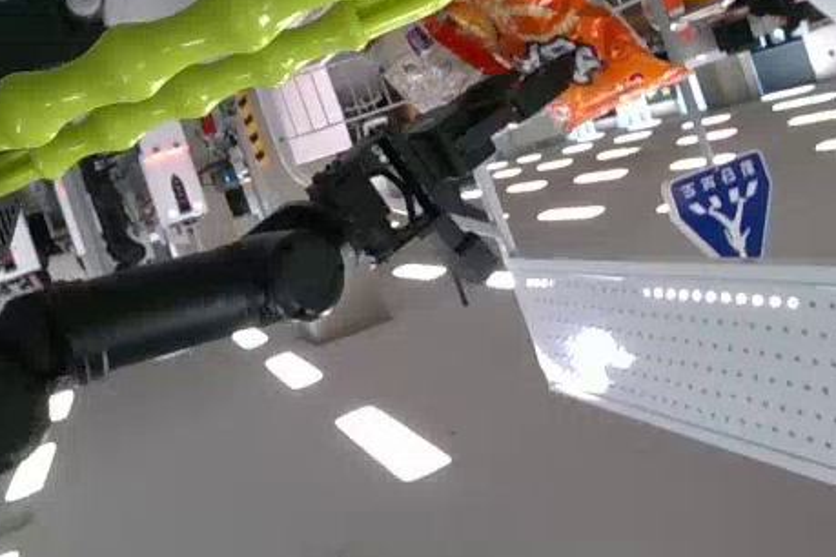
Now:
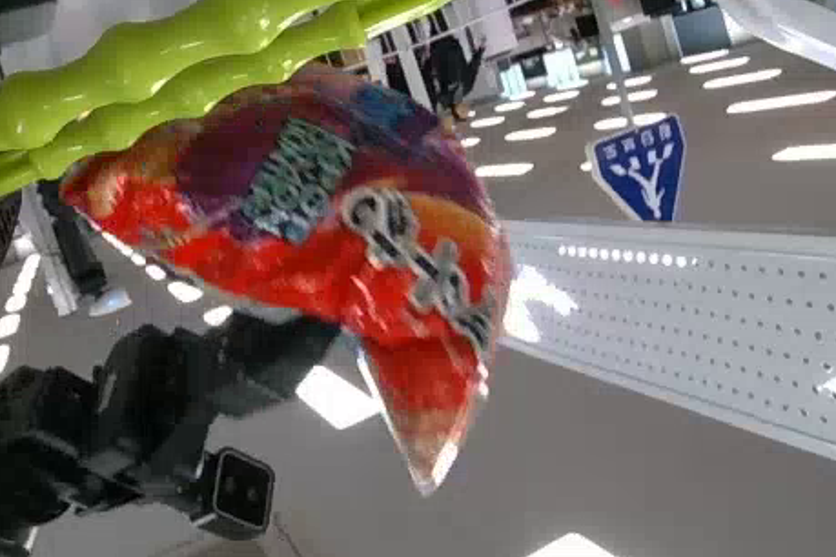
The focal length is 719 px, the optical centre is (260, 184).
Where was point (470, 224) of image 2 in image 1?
moved
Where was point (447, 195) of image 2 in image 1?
moved
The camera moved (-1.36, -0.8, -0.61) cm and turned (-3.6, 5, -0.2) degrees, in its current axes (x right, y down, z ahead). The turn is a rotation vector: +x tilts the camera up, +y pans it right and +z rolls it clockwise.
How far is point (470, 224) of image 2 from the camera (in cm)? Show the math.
In image 1: it moved, so can't triangulate
Estimated depth ≈ 25.1 cm
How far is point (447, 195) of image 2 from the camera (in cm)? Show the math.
In image 1: it moved, so can't triangulate
Estimated depth ≈ 24.8 cm
